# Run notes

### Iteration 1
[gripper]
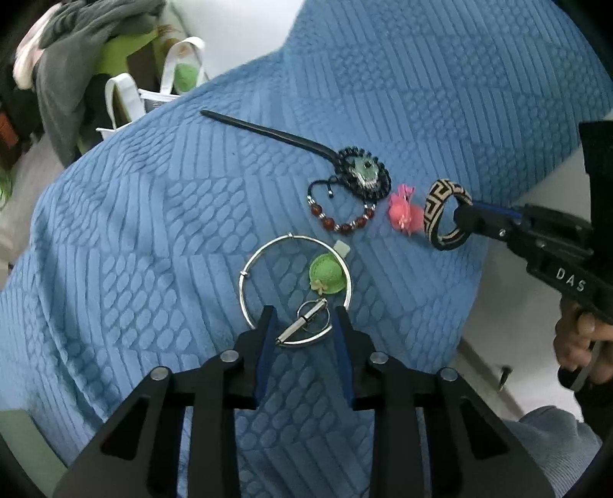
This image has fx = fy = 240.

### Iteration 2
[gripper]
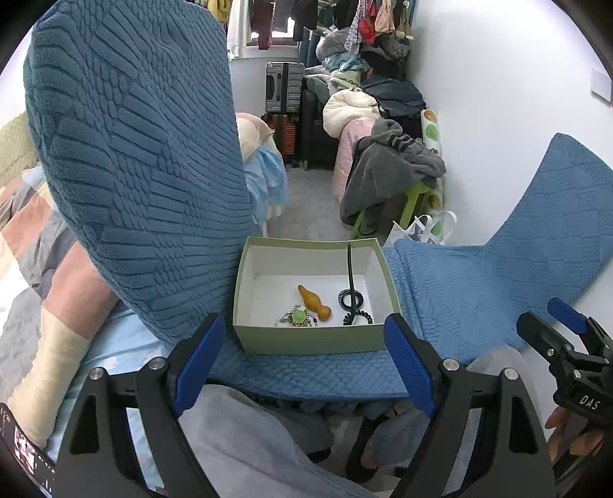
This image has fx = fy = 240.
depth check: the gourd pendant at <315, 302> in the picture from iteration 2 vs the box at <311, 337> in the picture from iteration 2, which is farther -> the gourd pendant
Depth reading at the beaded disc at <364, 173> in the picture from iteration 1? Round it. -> 18 centimeters
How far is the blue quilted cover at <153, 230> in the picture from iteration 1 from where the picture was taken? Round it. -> 13 centimeters
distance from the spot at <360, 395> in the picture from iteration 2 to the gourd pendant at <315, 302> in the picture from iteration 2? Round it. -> 19 centimeters
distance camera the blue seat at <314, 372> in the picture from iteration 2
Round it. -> 35 centimeters
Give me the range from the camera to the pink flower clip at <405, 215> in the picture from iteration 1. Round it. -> 16 centimeters
